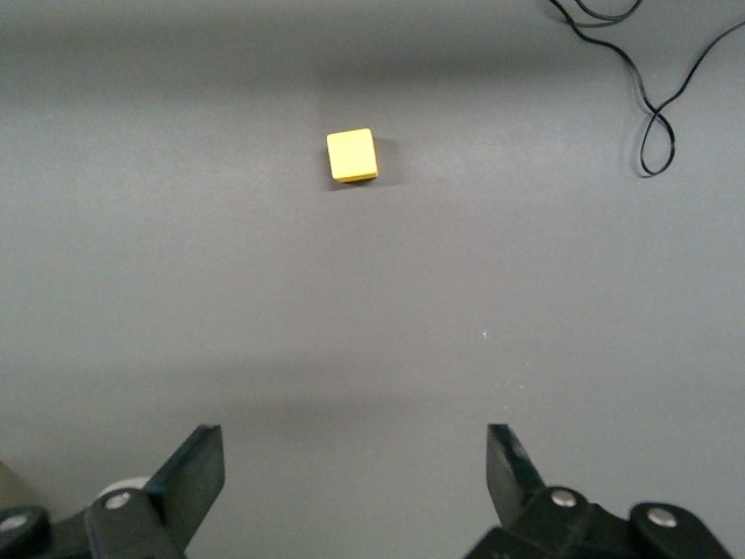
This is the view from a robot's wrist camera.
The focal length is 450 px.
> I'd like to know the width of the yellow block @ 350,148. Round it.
About 5 cm.
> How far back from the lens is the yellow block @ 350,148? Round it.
About 50 cm.
